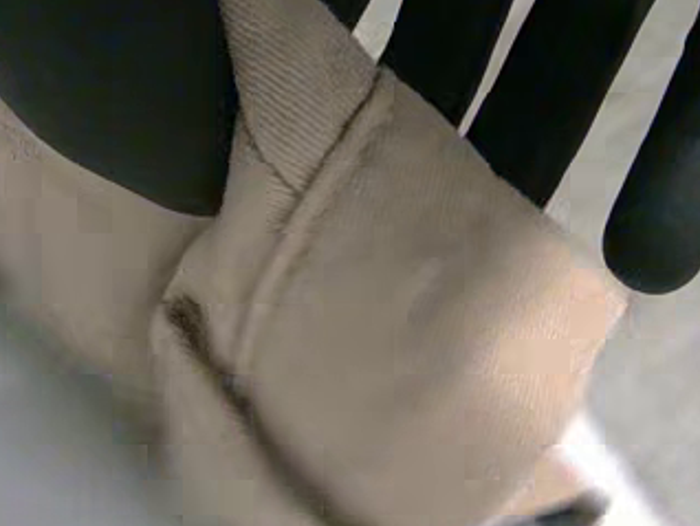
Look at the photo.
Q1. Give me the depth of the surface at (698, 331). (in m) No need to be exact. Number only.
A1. 0.54

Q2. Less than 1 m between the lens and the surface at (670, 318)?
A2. Yep

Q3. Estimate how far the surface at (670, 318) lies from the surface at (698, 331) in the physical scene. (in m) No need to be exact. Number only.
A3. 0.02

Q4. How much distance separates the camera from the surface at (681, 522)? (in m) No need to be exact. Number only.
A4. 0.54

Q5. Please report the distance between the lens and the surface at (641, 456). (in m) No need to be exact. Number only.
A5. 0.55

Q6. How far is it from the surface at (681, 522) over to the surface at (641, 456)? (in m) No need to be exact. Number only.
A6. 0.05

